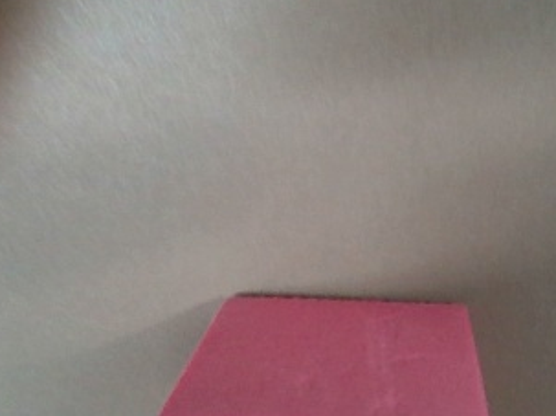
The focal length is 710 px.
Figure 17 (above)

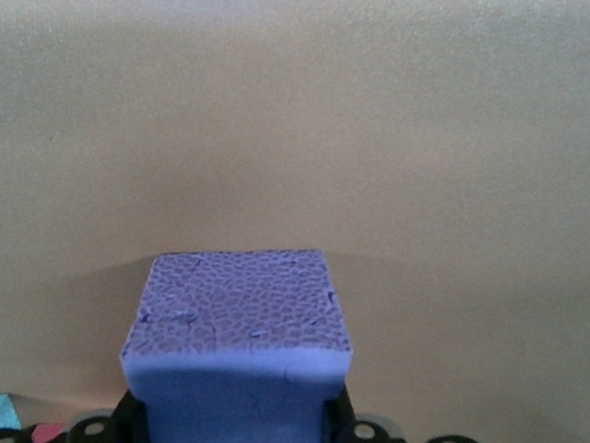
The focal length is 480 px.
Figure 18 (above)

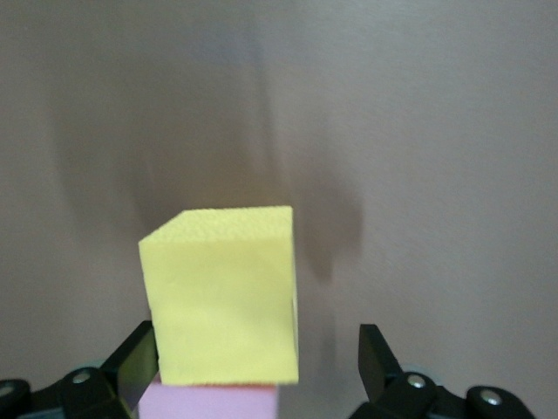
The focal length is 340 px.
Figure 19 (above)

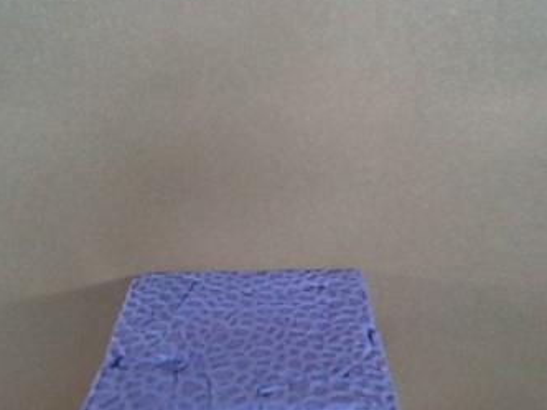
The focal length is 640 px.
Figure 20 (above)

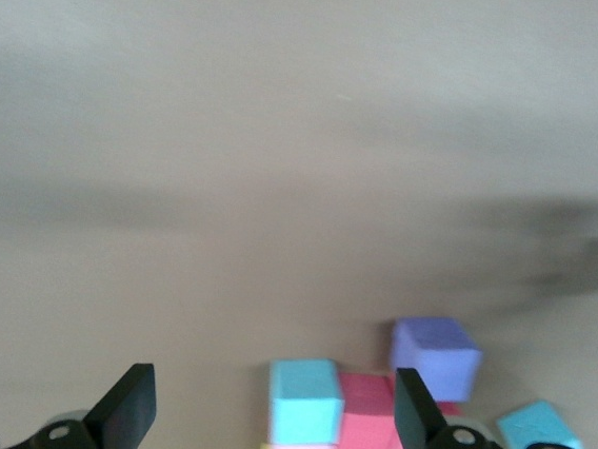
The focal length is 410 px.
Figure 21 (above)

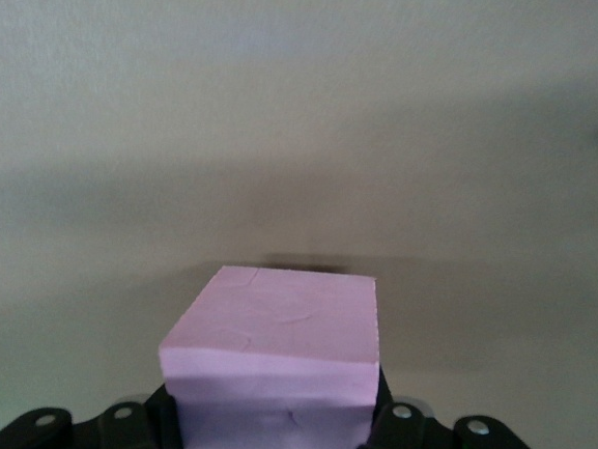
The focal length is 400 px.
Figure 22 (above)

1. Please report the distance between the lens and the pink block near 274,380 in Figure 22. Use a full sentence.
From where the picture was taken, the pink block near 274,380 in Figure 22 is about 11.2 centimeters away.
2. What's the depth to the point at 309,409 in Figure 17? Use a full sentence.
Seen from the camera, the point at 309,409 in Figure 17 lies at a depth of 13.3 centimeters.
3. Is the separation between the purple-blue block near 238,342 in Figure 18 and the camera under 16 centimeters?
yep
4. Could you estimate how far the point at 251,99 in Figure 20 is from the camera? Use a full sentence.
The picture puts the point at 251,99 in Figure 20 at a depth of 15.1 centimeters.
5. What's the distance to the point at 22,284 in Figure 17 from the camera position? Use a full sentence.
The estimated depth of the point at 22,284 in Figure 17 from the camera is 19.4 centimeters.
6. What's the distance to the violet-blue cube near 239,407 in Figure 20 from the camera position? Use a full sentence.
The violet-blue cube near 239,407 in Figure 20 sits 12.2 centimeters from the camera.
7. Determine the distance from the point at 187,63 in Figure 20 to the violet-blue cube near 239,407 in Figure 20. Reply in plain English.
Straight-line distance, the point at 187,63 in Figure 20 to the violet-blue cube near 239,407 in Figure 20: 7.7 centimeters.
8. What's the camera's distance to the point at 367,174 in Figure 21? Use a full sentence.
The point at 367,174 in Figure 21 appears at a camera distance of 37.0 centimeters.
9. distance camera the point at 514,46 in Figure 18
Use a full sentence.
Relative to the camera, the point at 514,46 in Figure 18 sits at a depth of 15.0 centimeters.
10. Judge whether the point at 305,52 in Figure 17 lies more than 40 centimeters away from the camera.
nope
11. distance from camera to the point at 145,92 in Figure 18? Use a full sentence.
The camera sees the point at 145,92 in Figure 18 at a depth of 14.7 centimeters.
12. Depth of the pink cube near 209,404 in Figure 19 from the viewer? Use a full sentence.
From the lens, the pink cube near 209,404 in Figure 19 is about 14.1 centimeters away.
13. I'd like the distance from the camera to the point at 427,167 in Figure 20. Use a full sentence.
In camera coordinates, the point at 427,167 in Figure 20 has a depth of 15.7 centimeters.
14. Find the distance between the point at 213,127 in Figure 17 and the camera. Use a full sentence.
The range from the camera to the point at 213,127 in Figure 17 is 17.6 centimeters.
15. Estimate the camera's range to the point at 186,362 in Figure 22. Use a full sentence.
Relative to the camera, the point at 186,362 in Figure 22 sits at a depth of 11.4 centimeters.
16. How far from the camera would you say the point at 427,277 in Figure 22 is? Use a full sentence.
Seen from the camera, the point at 427,277 in Figure 22 lies at a depth of 18.8 centimeters.
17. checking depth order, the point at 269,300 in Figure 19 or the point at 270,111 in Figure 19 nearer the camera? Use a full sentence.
Of the point at 269,300 in Figure 19 and the point at 270,111 in Figure 19, the one in front from the camera's view is the point at 269,300 in Figure 19.
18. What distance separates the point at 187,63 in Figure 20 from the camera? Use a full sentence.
The estimated depth of the point at 187,63 in Figure 20 from the camera is 14.8 centimeters.
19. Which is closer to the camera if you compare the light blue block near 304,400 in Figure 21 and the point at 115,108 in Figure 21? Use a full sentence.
Measured from the camera, the closer of the light blue block near 304,400 in Figure 21 and the point at 115,108 in Figure 21 is the point at 115,108 in Figure 21.
